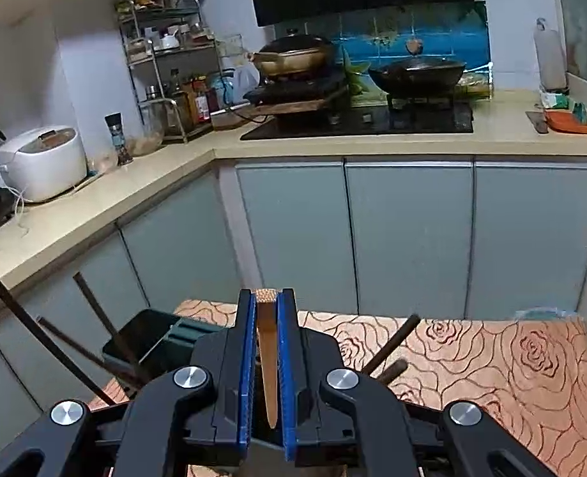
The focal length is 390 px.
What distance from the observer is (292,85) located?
122.1 centimetres

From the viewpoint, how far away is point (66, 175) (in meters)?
1.054

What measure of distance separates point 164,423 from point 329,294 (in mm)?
1309

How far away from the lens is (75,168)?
108.4cm

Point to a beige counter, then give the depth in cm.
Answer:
(396, 149), 101.1 cm

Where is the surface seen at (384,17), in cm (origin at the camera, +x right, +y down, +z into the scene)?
(36.6, -83.8, 131.1)

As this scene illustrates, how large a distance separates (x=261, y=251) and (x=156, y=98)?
28.07 inches

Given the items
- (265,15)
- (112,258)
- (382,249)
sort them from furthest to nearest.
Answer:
(265,15) > (382,249) > (112,258)

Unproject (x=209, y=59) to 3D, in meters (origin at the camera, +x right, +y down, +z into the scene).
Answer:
(-0.369, -0.793, 1.592)

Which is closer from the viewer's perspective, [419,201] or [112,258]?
[112,258]

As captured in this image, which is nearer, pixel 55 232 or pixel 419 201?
pixel 55 232

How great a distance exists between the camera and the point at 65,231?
0.786 metres

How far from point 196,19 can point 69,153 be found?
873 millimetres

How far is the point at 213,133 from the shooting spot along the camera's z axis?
1.442m

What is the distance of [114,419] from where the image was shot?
0.229 feet

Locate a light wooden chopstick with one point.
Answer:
(266, 363)

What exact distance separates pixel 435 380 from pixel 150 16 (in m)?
1.489

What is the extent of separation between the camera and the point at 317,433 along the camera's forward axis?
0.225ft

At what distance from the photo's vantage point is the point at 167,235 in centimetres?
109.6
